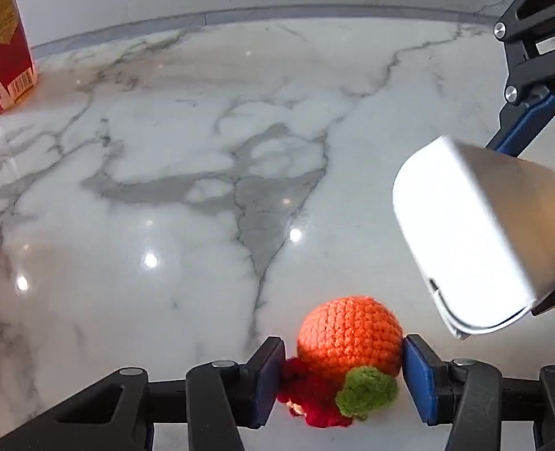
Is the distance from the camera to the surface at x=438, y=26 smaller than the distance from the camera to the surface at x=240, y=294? No.
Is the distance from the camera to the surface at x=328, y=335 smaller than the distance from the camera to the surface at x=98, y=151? Yes.
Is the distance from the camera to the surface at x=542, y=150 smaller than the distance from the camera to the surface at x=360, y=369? No.
